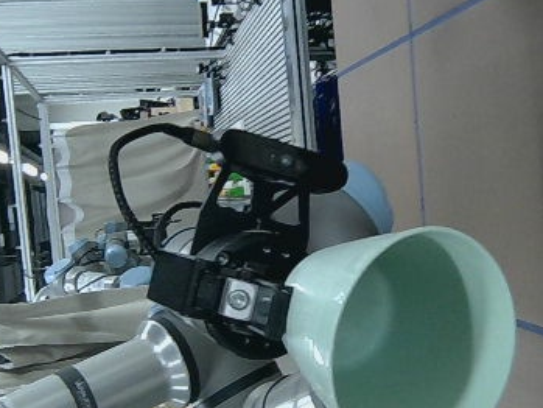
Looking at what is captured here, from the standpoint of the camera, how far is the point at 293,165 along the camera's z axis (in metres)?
0.448

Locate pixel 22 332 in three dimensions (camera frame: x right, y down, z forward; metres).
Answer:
(-0.613, 0.317, 1.791)

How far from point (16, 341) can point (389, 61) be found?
3.832 feet

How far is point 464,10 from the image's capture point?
925mm

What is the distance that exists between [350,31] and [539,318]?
0.751 metres

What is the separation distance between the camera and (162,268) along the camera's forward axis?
43.1cm

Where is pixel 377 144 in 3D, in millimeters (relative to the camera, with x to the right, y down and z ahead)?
(191, -108, 1295)

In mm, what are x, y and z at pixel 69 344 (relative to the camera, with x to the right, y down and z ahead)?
(-506, 354, 1814)

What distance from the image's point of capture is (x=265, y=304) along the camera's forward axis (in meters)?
0.382

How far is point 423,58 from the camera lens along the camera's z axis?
3.470ft

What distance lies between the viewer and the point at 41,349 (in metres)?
1.814

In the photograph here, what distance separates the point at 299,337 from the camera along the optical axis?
1.176 feet

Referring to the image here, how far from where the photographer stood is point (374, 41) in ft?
4.130

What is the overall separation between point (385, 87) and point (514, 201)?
0.442 metres

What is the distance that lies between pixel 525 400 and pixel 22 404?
573mm

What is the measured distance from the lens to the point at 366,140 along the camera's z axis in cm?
135.2
